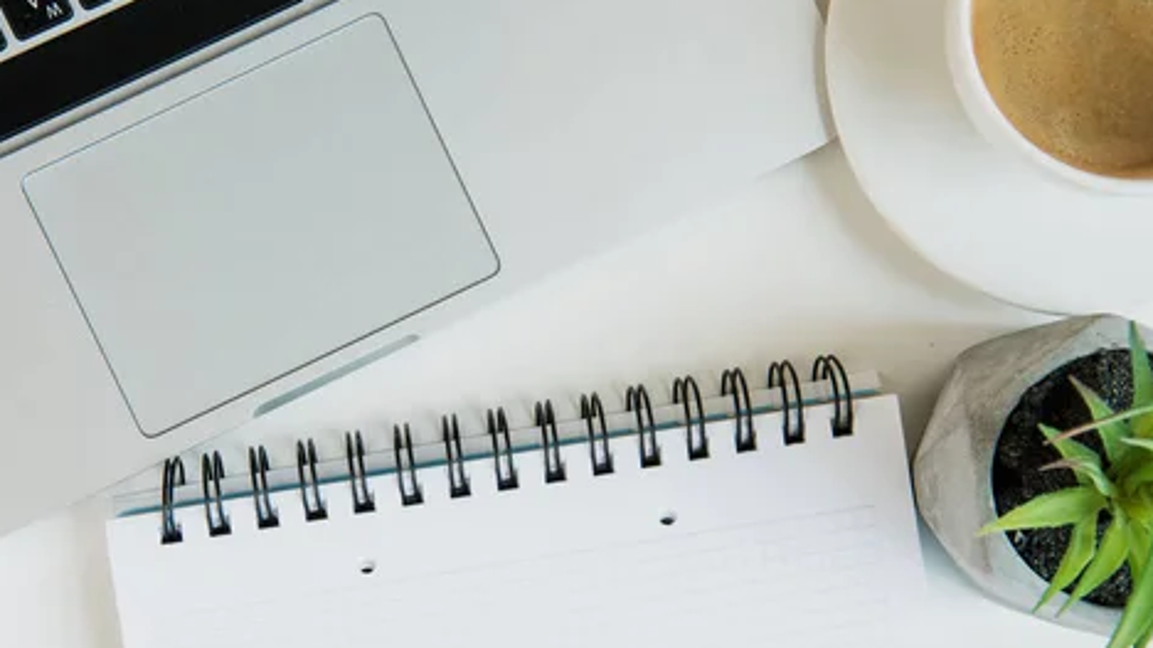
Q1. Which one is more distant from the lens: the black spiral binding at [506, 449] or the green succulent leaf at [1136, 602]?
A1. The black spiral binding is farther.

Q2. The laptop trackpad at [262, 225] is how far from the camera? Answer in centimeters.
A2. Roughly 52.4 centimeters from the viewpoint.

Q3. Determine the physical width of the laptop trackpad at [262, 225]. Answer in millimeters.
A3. Approximately 103 millimeters.

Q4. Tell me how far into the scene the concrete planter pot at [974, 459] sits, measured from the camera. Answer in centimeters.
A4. Somewhere near 50.4 centimeters.

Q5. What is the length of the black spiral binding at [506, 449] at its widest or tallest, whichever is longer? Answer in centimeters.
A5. close to 19.3 centimeters

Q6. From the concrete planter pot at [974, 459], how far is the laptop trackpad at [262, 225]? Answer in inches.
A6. 7.6 inches or so.

